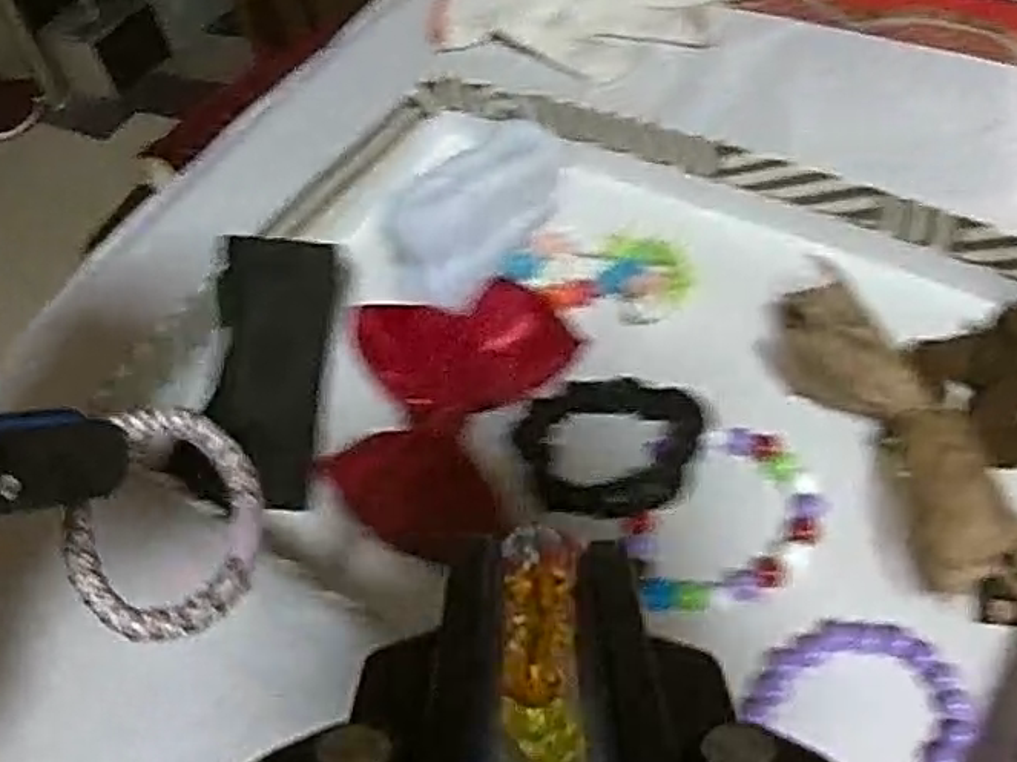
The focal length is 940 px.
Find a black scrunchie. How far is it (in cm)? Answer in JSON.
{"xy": [681, 414], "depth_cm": 30.7}
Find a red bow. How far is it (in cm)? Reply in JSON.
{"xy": [408, 483], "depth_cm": 30.8}
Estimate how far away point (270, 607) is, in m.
0.302
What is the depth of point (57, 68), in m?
2.112
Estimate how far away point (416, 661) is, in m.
0.098
